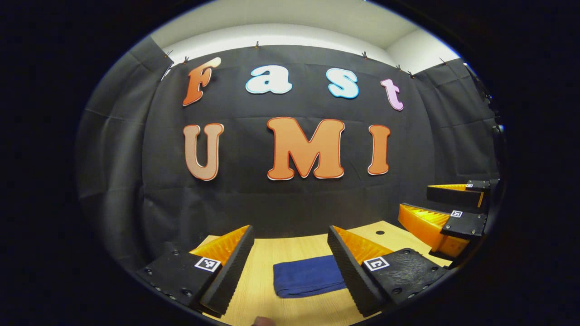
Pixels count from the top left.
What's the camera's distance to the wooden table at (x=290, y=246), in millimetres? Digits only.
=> 659
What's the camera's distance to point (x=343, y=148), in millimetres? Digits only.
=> 731
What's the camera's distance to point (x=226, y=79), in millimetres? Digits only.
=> 660
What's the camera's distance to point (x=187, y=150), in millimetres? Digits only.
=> 680
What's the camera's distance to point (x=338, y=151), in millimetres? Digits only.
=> 723
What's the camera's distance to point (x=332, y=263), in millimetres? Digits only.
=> 482
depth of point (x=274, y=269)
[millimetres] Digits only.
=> 458
